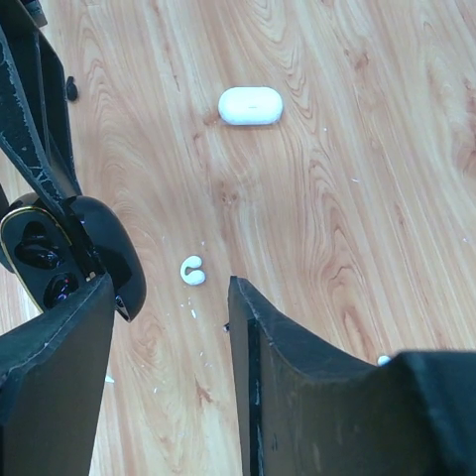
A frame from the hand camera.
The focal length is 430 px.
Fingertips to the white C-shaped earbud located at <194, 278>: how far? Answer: 265 millimetres.
